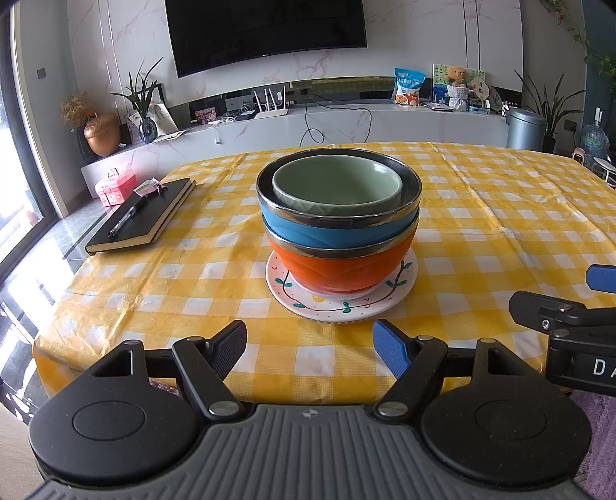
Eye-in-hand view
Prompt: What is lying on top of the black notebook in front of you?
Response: a pen

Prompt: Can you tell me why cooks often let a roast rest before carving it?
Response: Resting helps the meat hold on to its juices, so less runs out when it is cut.

Prompt: the depth at the desk at (501,215) in mm? No need to be exact.
Response: Approx. 335 millimeters.

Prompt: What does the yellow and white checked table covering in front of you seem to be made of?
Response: It seems to be made of thin, creased plastic.

Prompt: Length of the straight line joining the desk at (501,215) and the plate at (379,304) in mm? No need to be exact.
Response: Approx. 258 millimeters.

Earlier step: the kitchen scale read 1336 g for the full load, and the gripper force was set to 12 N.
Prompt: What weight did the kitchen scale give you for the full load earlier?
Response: The kitchen scale read 1336 g.

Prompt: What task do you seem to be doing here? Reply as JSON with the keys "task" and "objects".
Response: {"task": "stacking or unstacking dishes", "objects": ["bowls", "plate"]}

